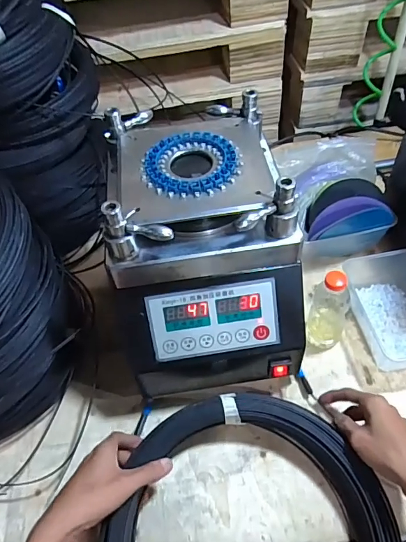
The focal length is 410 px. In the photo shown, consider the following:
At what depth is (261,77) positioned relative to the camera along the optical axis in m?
0.93

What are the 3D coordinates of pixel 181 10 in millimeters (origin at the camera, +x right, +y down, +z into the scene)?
(-48, -569, 894)

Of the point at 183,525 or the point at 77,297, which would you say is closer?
the point at 183,525

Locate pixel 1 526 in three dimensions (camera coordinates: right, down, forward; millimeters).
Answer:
(-247, 312, 499)

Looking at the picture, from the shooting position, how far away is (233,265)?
0.45 metres

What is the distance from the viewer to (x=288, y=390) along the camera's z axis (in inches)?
22.75

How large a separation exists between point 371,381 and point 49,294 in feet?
1.49

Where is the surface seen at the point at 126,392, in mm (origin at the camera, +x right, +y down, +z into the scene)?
(-112, 178, 596)

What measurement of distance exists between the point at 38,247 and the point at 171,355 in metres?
0.21

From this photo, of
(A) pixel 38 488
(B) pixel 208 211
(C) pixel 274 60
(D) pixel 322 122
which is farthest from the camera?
(D) pixel 322 122

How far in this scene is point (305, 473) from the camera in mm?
514

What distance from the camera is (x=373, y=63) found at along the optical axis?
925 mm

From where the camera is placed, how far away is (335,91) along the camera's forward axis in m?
0.96

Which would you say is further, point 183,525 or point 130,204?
point 183,525

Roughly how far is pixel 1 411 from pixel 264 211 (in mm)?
404

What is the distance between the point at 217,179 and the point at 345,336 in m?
0.34

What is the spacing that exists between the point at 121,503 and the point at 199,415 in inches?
5.15

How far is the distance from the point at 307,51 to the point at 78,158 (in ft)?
1.81

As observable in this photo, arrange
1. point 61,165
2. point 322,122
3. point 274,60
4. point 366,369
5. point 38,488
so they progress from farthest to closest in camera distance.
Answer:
point 322,122 > point 274,60 > point 61,165 > point 366,369 > point 38,488

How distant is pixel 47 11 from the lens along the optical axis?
1.942ft

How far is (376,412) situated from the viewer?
1.521ft

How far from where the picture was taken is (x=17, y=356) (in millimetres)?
478
